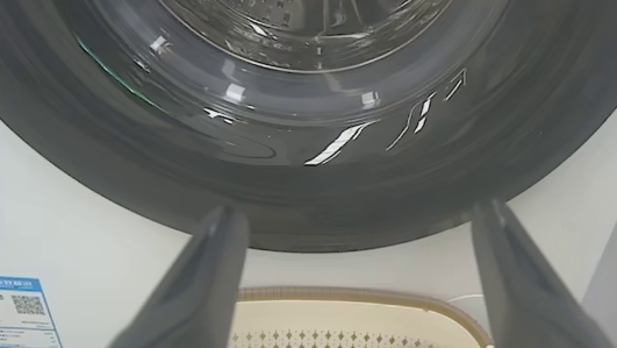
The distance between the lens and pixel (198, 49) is 0.45 meters.
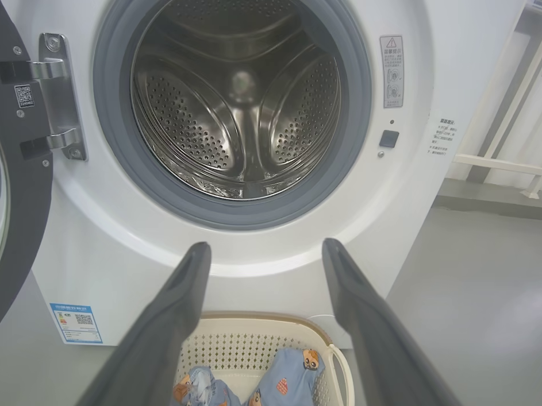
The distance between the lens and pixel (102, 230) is 0.40 meters.
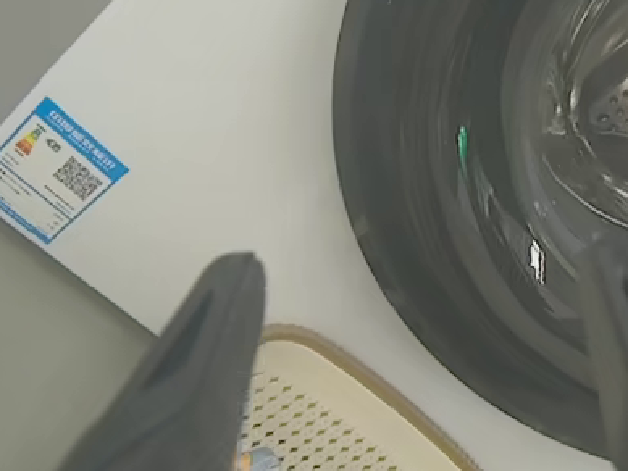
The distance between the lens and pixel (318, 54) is 0.47 meters.
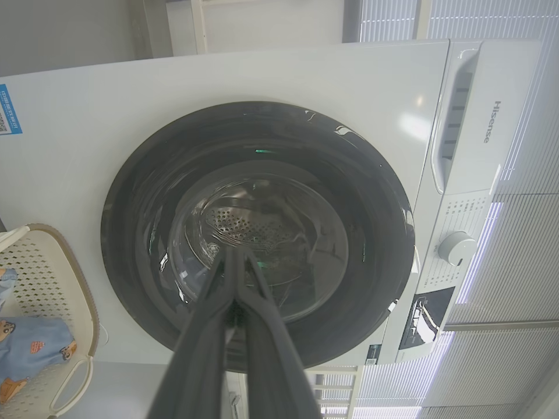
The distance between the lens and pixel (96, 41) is 0.80 meters.
